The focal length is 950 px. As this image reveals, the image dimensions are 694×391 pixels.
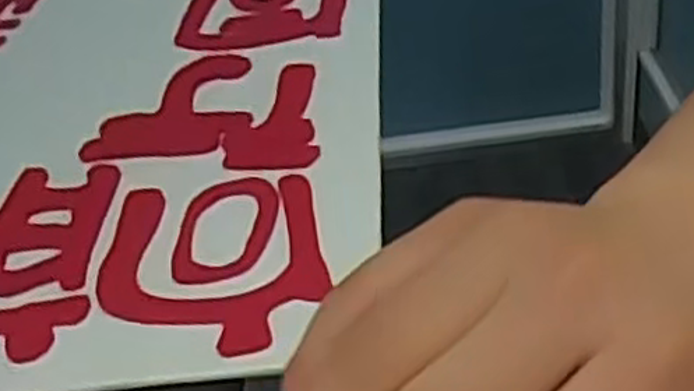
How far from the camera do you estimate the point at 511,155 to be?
2.385 m

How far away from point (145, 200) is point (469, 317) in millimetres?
143

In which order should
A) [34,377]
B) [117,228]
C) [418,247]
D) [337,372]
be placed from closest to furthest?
[337,372], [418,247], [34,377], [117,228]

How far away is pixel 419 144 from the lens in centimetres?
232.3

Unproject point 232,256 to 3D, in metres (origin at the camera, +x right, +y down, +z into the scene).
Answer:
(-0.031, 0.017, 0.266)

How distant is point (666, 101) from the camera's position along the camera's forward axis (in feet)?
8.169

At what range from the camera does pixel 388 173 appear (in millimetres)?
2381

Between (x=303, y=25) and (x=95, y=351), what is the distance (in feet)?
0.565

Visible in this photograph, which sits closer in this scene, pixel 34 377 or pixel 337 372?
pixel 337 372

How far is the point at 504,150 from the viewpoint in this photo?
7.791 feet

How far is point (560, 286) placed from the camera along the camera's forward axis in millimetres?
175

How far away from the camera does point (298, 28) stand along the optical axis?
37.4 cm

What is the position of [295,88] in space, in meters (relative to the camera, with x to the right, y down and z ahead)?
(-0.018, -0.037, 0.340)

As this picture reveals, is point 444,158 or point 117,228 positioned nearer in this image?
point 117,228

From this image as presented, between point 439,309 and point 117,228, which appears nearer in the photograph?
point 439,309

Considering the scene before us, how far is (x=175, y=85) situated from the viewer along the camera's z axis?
0.352 metres

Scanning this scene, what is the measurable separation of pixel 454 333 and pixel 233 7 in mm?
250

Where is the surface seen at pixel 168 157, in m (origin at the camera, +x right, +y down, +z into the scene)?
(-0.057, -0.012, 0.314)

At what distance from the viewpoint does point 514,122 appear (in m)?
2.306

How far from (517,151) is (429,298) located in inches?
87.47

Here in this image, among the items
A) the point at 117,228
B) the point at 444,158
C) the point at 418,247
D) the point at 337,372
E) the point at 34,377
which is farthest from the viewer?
the point at 444,158

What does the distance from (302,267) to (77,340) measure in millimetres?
61
